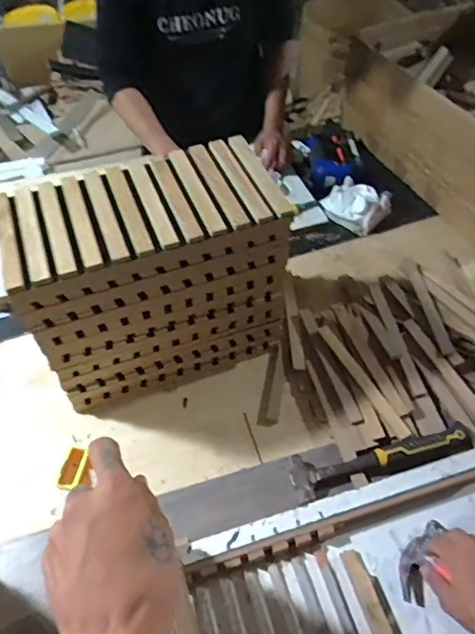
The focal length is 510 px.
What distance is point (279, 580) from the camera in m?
0.65

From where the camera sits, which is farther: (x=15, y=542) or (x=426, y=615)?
(x=15, y=542)

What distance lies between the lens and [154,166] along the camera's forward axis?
2.357 feet

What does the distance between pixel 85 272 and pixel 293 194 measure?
0.67 metres

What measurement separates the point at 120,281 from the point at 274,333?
312 millimetres

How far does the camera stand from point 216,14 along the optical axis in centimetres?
107.6

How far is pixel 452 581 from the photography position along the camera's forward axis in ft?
1.85

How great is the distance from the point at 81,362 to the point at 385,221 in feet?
2.30

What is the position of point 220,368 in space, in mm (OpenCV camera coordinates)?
(-28, 88, 873)

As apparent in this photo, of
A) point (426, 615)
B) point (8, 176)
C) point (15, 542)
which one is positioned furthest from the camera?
point (8, 176)

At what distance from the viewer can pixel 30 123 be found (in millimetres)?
2240

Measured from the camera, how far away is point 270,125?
1139 mm

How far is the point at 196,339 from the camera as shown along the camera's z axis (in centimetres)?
79.3

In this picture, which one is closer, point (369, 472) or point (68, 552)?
point (68, 552)

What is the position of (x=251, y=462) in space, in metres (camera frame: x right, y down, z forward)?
(0.021, 0.221, 0.779)

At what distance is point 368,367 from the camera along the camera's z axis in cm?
84.2

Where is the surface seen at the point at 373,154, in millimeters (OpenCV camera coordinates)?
(343, -410, 1293)

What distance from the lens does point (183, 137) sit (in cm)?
131.4

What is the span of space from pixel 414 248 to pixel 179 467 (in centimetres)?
63.3

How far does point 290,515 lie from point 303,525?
21mm

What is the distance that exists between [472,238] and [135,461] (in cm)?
82.9

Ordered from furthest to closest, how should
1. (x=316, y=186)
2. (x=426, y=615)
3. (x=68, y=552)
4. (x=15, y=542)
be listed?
(x=316, y=186) > (x=15, y=542) > (x=426, y=615) > (x=68, y=552)

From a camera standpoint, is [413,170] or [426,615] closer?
[426,615]
